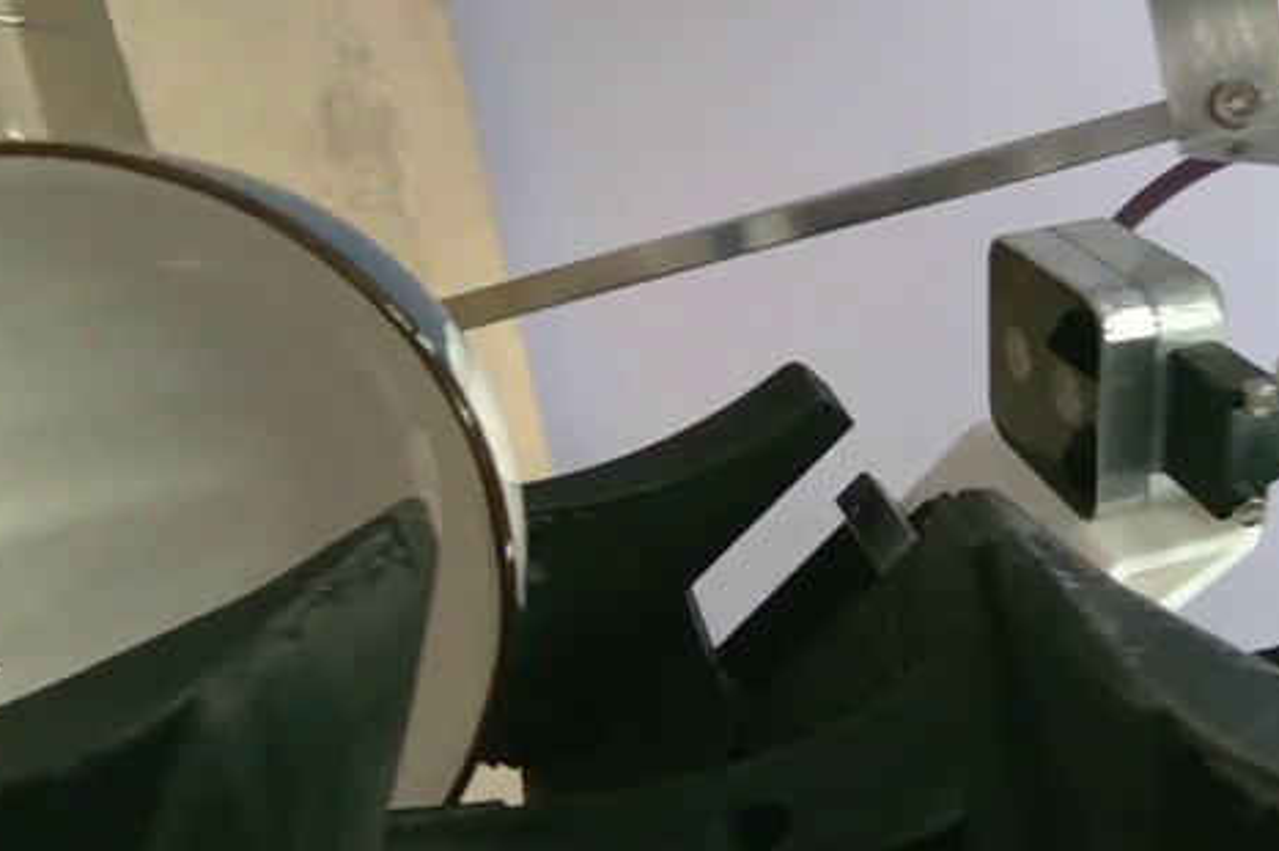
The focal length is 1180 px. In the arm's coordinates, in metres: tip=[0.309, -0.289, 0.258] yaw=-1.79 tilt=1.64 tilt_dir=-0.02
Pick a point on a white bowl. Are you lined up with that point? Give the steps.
White bowl: at (26, 385)
Spot straight below the gripper: (46, 669)
Error right in the image ≈ -0.037 m
Error up in the image ≈ 0.014 m
Image right, in the arm's axes = (cos(yaw), sin(yaw)) = (cos(-1.79), sin(-1.79)) = (-0.217, -0.976)
Image up, in the arm's axes = (-sin(yaw), cos(yaw)) = (0.976, -0.217)
Move = error right × image right + error up × image up = -0.037 × (-0.217, -0.976) + 0.014 × (0.976, -0.217) = (0.022, 0.033) m
Target = tip + move = (0.309, -0.289) + (0.022, 0.033) = (0.331, -0.256) m
Distance to move = √(0.022² + 0.033²) = 0.040 m
Lined up (within 0.02 m)? 0.040 ≥ 0.02, so no
